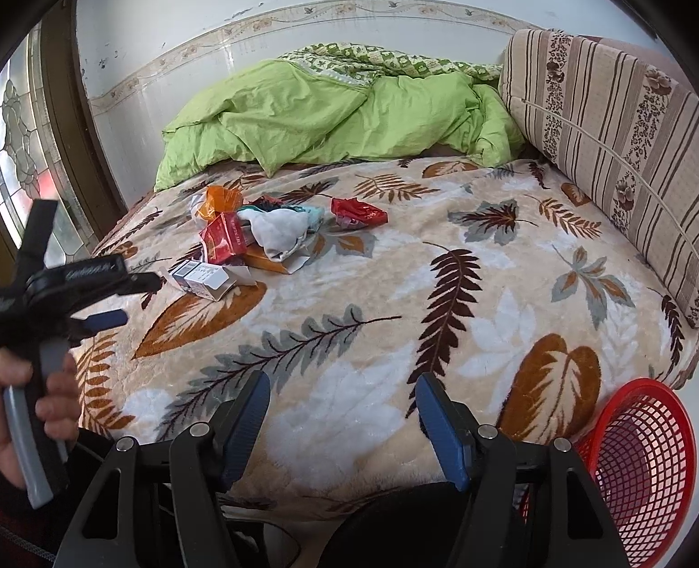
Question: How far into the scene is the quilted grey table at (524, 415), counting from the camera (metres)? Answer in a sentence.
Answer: I can't find the quilted grey table in this picture.

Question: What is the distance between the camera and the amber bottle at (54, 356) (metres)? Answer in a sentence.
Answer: The camera can't see the amber bottle from here.

Question: Any idea how far the green quilt at (329, 114) is from the spot at (154, 260) (metres)? Answer in a sentence.
Answer: A straight line from the green quilt at (329, 114) to the spot at (154, 260) would be 0.522 meters long.

Question: Roughly how far is the spot at (406, 225) from the spot at (379, 367) in the actual scene (metres)? Answer in a sentence.
Answer: The real-world distance between the spot at (406, 225) and the spot at (379, 367) is approximately 0.232 meters.

Question: Point to a leaf-patterned blanket.
Answer: (392, 280)

